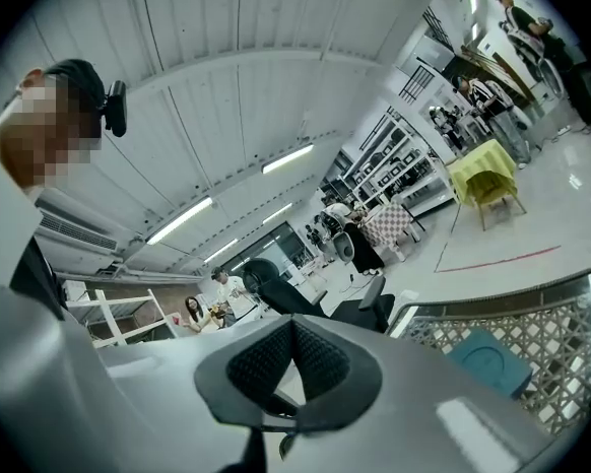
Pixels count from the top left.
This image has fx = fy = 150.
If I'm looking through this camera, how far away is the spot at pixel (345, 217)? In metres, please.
2.30 m
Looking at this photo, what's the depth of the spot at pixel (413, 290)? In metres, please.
1.31 m
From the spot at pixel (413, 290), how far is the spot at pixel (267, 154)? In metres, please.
3.11 m
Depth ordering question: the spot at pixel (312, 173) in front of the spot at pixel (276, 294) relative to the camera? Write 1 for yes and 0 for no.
0
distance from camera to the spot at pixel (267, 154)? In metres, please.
2.73 m
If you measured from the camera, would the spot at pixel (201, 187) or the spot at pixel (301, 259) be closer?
The spot at pixel (201, 187)
